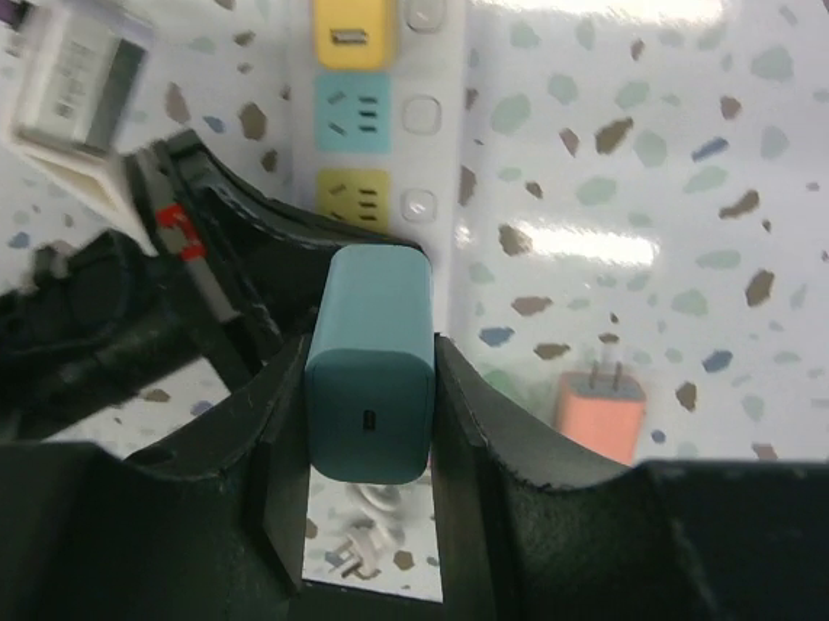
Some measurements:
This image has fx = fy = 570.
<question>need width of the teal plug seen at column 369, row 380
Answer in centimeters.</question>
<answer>2.6 cm</answer>
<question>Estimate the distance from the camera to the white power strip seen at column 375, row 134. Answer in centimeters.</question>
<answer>25.7 cm</answer>
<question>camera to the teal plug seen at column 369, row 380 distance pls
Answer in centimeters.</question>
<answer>11.8 cm</answer>
